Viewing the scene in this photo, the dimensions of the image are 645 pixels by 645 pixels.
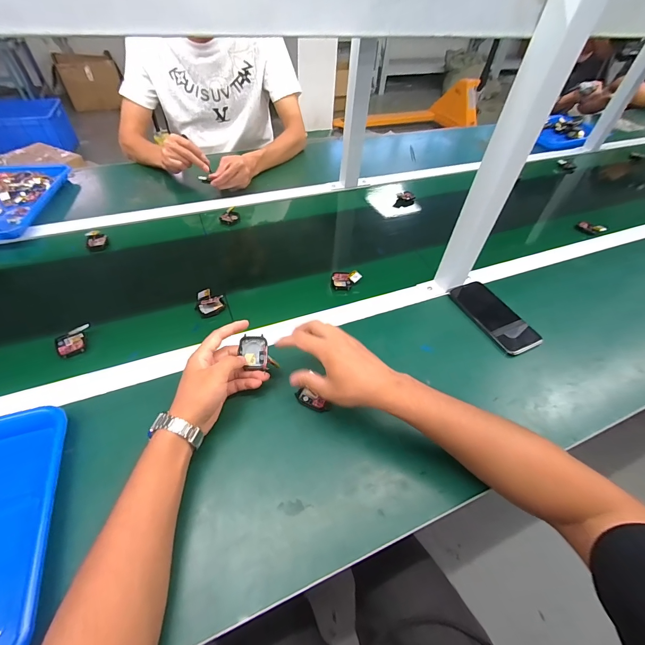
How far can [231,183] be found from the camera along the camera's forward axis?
76.5 cm

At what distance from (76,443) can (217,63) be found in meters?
0.93

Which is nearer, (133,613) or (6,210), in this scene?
(133,613)

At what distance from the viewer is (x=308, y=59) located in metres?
2.10

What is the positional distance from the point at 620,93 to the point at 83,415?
4.955 ft

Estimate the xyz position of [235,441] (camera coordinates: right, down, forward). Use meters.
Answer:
(-0.110, 0.149, 0.403)

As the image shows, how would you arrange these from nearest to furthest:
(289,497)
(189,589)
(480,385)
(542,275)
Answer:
1. (189,589)
2. (289,497)
3. (480,385)
4. (542,275)

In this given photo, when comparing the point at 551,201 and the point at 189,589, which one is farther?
the point at 551,201

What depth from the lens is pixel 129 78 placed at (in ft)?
2.72

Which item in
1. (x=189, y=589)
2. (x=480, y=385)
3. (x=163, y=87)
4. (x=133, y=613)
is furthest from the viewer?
(x=163, y=87)

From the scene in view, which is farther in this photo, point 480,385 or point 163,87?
point 163,87

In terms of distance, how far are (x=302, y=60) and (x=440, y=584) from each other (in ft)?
8.89

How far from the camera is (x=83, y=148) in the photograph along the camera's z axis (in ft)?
7.17

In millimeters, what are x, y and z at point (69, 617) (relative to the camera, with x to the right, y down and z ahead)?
(-193, 224, 243)

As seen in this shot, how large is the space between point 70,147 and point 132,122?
1.78 meters

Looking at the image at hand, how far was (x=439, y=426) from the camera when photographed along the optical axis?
1.139 ft

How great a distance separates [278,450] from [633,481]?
155.4 cm

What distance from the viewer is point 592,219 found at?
1123mm

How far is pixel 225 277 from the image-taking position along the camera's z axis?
4.143 feet

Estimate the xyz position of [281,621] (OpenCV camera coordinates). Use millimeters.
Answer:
(-70, 512, 548)

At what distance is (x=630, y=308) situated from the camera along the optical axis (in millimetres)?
565

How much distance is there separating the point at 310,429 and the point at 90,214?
2.487 feet

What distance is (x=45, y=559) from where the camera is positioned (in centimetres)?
29.9
